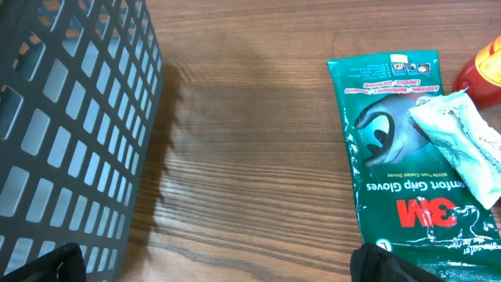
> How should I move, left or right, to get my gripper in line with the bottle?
Right
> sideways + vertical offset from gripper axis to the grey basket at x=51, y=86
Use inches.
Left 4.2 in, up 1.4 in
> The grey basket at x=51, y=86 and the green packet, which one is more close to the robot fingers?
The grey basket
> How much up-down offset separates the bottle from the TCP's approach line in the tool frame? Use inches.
Up 0.5 in
